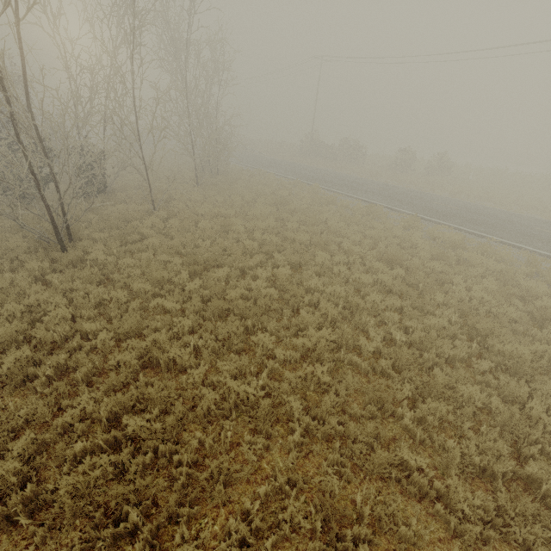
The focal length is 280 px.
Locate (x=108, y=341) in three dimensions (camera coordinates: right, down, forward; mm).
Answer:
(-3718, 1462, 6117)

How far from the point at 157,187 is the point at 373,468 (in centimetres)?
1928

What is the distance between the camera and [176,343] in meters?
6.16

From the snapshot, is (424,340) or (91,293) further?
(91,293)

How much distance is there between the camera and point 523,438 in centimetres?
480

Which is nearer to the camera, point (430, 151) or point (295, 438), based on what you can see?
point (295, 438)

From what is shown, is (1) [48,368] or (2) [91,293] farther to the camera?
(2) [91,293]

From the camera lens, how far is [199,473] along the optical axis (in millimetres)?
4043

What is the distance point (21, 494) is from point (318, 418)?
447 centimetres

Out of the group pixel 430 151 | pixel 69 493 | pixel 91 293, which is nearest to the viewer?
pixel 69 493

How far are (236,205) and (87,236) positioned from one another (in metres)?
7.56

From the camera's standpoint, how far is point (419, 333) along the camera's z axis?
677cm

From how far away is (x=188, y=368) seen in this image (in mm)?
5512

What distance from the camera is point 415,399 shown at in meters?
5.64

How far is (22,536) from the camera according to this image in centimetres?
356

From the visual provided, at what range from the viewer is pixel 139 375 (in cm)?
579

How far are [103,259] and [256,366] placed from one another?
258 inches

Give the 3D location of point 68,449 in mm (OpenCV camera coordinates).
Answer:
(-3150, 2652, 4191)

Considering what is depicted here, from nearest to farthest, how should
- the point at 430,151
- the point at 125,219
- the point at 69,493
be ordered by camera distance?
the point at 69,493 < the point at 125,219 < the point at 430,151

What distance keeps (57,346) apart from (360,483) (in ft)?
22.7

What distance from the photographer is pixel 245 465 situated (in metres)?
4.44

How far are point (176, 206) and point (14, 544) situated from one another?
47.5 feet

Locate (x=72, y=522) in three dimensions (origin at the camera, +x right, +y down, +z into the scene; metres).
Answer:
(-2.70, 3.28, 3.66)
